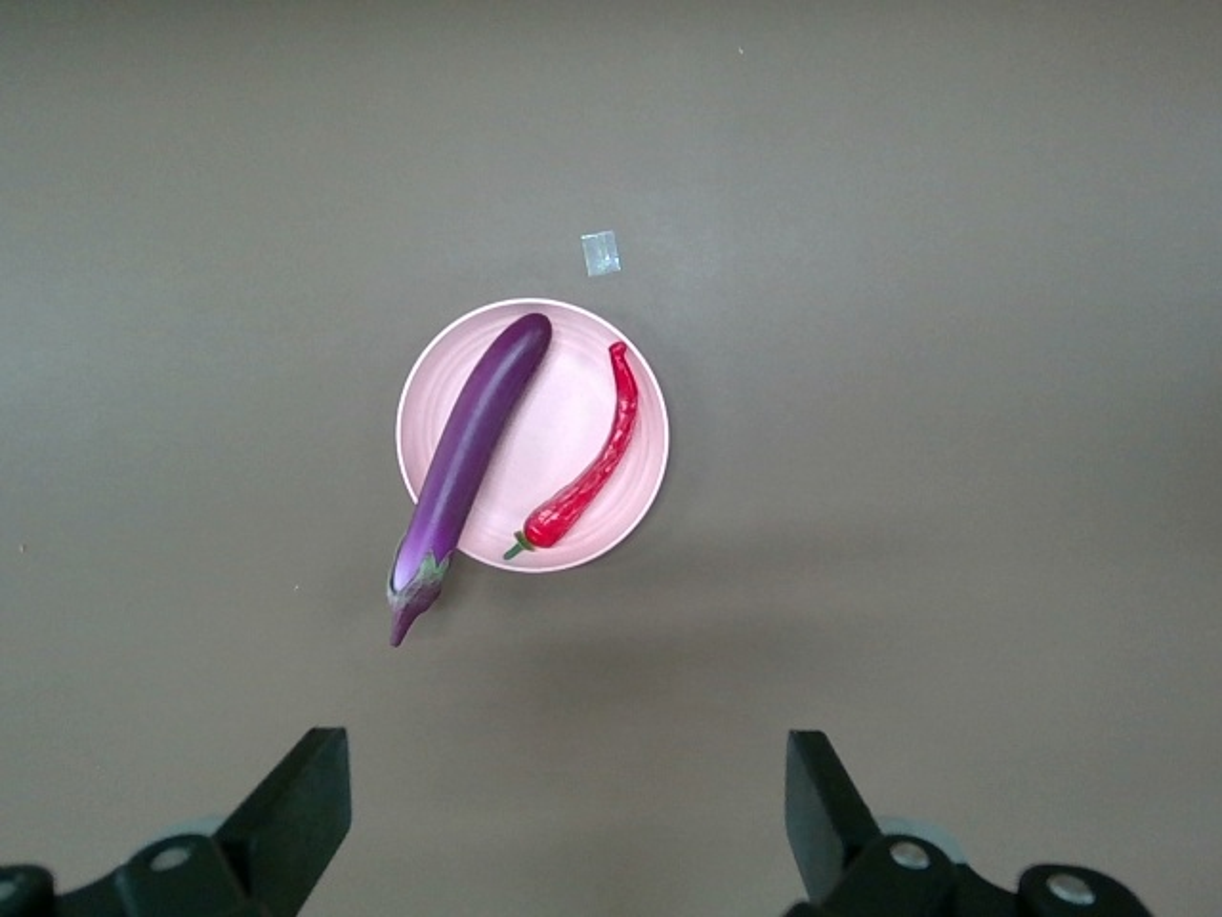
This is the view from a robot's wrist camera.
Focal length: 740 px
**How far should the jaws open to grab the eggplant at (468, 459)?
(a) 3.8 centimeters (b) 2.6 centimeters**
(a)

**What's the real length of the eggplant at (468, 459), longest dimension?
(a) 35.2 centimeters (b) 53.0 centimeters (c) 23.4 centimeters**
(c)

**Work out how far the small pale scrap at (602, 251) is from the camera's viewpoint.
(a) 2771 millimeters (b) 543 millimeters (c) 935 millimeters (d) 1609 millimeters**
(b)

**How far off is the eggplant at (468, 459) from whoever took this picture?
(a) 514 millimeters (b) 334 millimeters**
(a)

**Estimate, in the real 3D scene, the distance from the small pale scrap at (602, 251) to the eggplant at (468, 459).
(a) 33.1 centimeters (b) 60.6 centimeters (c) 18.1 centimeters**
(c)

